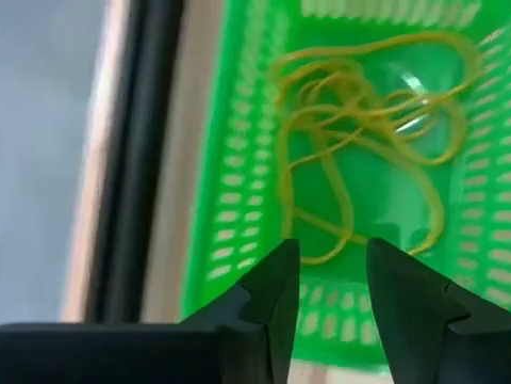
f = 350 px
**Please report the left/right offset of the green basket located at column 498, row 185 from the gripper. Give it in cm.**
Taken left-right from the claw, the green basket is located 6 cm to the right.

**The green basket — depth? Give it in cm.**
From where the picture was taken, the green basket is about 13 cm away.

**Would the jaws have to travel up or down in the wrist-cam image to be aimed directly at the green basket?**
The gripper, to aim squarely at the green basket, must move in the image up.

